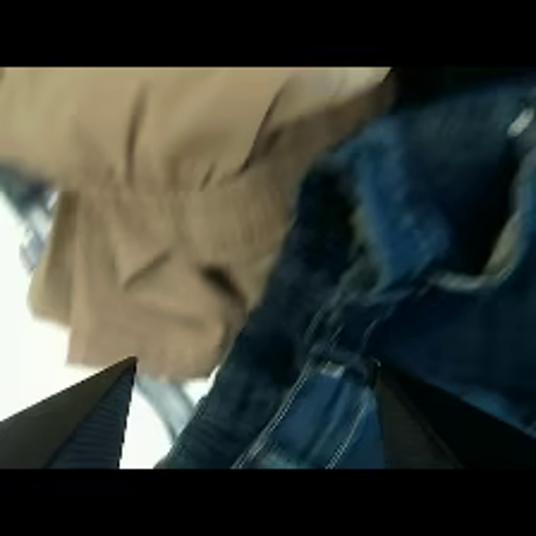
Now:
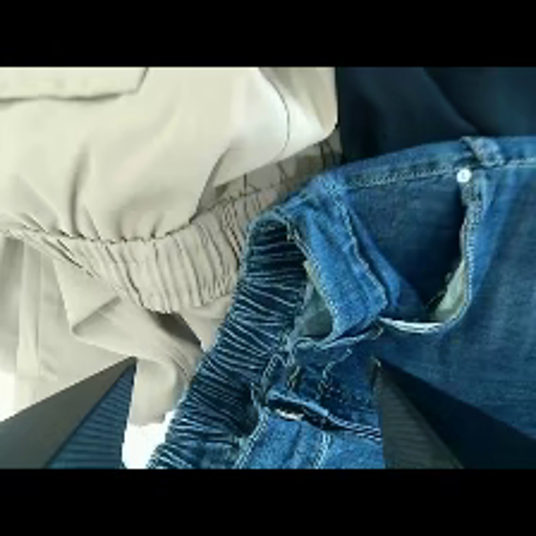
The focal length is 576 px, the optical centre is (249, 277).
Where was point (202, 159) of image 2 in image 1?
[257, 100]
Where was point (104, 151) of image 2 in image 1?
[161, 95]
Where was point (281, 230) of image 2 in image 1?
[330, 182]
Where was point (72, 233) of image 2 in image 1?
[128, 183]
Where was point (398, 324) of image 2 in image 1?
[447, 277]
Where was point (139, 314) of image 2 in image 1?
[189, 268]
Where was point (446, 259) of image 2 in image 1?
[494, 214]
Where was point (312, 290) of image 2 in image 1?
[362, 242]
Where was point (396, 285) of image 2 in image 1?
[446, 239]
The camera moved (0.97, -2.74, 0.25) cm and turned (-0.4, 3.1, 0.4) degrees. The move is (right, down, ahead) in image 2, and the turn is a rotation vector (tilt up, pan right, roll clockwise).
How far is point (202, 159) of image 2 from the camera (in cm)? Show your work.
Same point in image 1: (257, 100)
Lens distortion: small
Without the rotation = (257, 100) rotated by (0.4, -3.1, -0.4) degrees = (225, 96)
Parallax in y = 96 - 159 = -63 px
Pixels from centre = 96 - 277 = -181 px
Depth = (focal length · move down - pixels from centre · move ahead) / parallax = (576 · (-2.74) - (-181) · 0.25) / (-63) = (-1578.24 - (-45.25)) / (-63) = -1532.99 / (-63) = 24.3 cm
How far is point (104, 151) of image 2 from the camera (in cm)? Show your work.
Same point in image 1: (161, 95)
Lens distortion: small
Without the rotation = (161, 95) rotated by (0.4, -3.1, -0.4) degrees = (127, 89)
Parallax in y = 89 - 151 = -62 px
Pixels from centre = 89 - 277 = -188 px
Depth = (focal length · move down - pixels from centre · move ahead) / parallax = (576 · (-2.74) - (-188) · 0.25) / (-62) = (-1578.24 - (-47)) / (-62) = -1531.24 / (-62) = 24.7 cm
